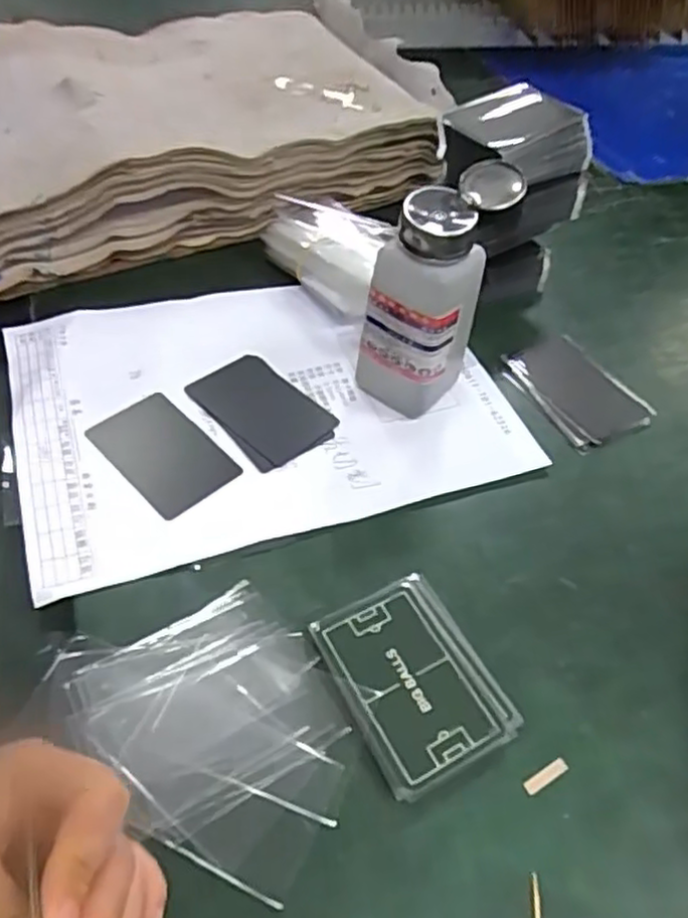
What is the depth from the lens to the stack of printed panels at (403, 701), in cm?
33.0
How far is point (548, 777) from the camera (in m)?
0.307
